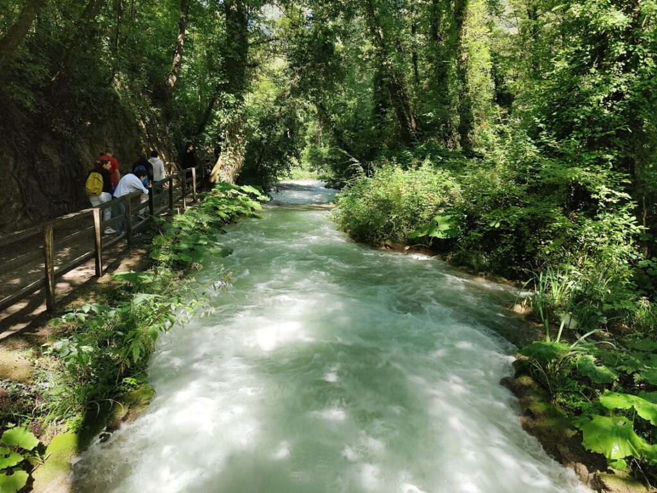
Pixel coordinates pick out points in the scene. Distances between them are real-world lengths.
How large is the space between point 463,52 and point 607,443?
689 inches

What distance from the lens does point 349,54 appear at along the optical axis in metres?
21.5

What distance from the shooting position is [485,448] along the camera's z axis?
12.2 feet

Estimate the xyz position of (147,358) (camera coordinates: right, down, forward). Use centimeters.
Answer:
(-238, 147, 477)

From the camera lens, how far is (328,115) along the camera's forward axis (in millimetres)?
22859

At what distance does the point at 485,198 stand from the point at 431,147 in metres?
9.36

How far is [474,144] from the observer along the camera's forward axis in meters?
16.8

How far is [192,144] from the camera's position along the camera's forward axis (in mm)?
18031

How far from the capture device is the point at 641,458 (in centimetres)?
312

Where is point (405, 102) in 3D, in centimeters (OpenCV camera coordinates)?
(400, -745, 1877)

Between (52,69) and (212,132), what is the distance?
8.02 metres

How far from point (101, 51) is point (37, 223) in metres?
5.45

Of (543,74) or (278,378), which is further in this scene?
(543,74)

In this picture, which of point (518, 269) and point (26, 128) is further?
point (26, 128)

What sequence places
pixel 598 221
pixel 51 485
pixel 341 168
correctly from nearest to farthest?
pixel 51 485
pixel 598 221
pixel 341 168

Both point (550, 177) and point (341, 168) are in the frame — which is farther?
point (341, 168)

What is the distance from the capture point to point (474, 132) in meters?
17.5

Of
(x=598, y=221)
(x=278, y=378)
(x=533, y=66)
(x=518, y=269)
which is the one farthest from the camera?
(x=533, y=66)

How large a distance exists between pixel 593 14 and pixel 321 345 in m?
7.92

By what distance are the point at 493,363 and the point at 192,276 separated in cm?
589

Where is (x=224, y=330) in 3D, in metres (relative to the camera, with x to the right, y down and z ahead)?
(-1.65, 1.33, 5.74)

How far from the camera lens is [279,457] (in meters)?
3.55

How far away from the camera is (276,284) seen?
25.4 feet
